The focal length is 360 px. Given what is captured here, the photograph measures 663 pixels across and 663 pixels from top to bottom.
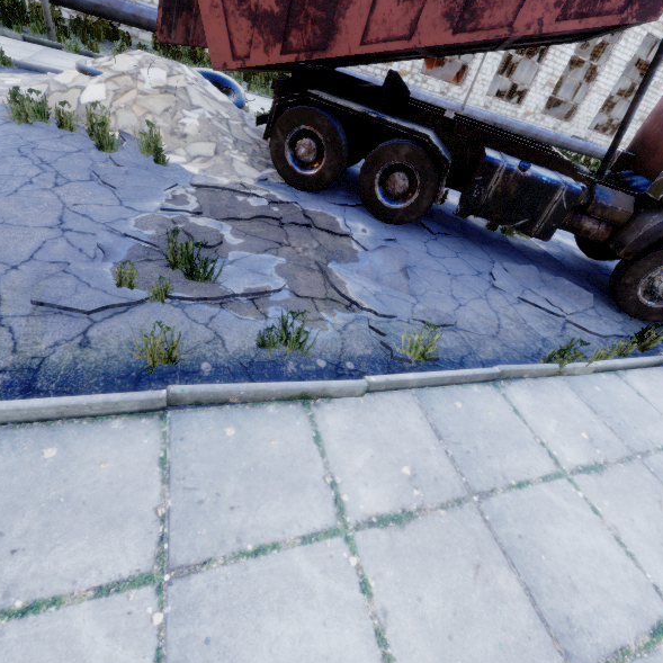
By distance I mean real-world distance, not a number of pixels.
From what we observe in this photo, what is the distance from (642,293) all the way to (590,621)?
5.26m

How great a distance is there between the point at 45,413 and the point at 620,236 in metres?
7.13

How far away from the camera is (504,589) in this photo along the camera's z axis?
2148 mm

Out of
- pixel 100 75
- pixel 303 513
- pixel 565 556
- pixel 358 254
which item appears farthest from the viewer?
pixel 100 75

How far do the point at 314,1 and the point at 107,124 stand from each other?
3.45 metres

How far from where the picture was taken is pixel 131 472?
2.13 m

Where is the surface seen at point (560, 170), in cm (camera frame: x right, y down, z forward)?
(352, -248, 548)

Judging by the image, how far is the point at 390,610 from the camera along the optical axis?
192 cm

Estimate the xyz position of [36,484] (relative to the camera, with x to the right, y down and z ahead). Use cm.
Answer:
(-158, 82, 196)

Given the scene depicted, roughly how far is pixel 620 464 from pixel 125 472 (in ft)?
13.0

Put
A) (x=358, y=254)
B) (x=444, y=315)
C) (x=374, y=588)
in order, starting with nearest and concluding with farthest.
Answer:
(x=374, y=588) < (x=444, y=315) < (x=358, y=254)

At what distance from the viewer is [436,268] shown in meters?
5.34

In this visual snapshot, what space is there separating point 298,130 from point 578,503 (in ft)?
19.4

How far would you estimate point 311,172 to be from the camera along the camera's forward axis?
5.97 m

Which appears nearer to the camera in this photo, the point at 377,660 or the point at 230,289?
the point at 377,660

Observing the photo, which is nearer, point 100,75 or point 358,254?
point 358,254

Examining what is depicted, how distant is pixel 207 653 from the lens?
64.1 inches

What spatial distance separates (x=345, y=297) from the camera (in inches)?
157

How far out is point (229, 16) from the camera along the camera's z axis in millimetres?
4963

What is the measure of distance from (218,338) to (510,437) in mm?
2668

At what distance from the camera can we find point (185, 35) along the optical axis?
5.79 meters

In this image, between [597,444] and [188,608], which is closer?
[188,608]

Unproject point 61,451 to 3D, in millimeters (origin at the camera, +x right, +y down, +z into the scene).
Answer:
(-1566, 698, 2114)
